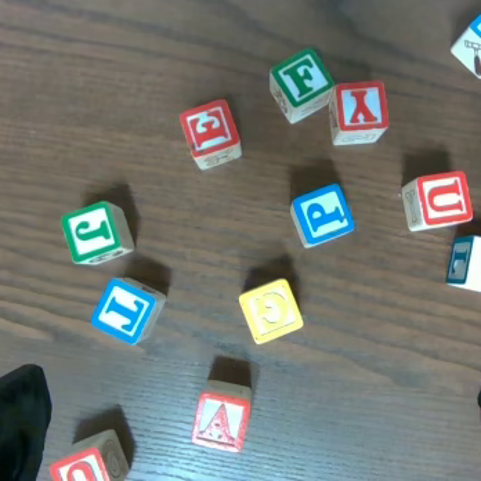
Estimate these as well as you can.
Q: If the yellow cube at [267, 302] were spun around to face directly away from the green-lettered cube at [96, 224], which side of the picture would it be facing, right or left?
A: right
Q: If each object's y is its pixel distance from the top edge of the image, which is farther from zero, the red-lettered cube at [206, 120] or the green-lettered cube at [96, 224]?
A: the green-lettered cube
Q: If the green-lettered cube at [96, 224] slid into the yellow cube at [267, 302], which way would the yellow cube at [267, 302] get knocked from the camera's view, left or right?
A: right
Q: Cropping away the upper part of the picture bit by bit, which of the green-lettered cube at [96, 224] or the red-lettered cube at [206, 120] is the last to remain?
A: the green-lettered cube
